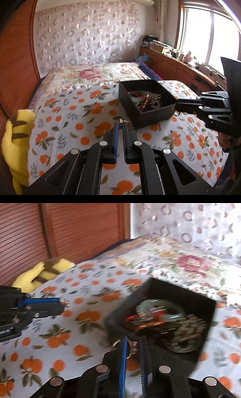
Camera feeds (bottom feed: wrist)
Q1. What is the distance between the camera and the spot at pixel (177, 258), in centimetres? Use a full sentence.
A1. The spot at pixel (177, 258) is at a depth of 106.0 centimetres.

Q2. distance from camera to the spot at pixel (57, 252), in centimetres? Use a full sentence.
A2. From where the picture was taken, the spot at pixel (57, 252) is about 85.9 centimetres away.

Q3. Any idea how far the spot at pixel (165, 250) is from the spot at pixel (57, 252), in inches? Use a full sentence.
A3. The spot at pixel (165, 250) and the spot at pixel (57, 252) are 32.9 inches apart.

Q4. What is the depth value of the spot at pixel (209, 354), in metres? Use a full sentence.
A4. The distance between the lens and the spot at pixel (209, 354) is 0.186 metres.

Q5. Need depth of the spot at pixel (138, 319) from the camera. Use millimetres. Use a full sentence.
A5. The spot at pixel (138, 319) appears at a camera distance of 231 millimetres.

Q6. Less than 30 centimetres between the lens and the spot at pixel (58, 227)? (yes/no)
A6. no

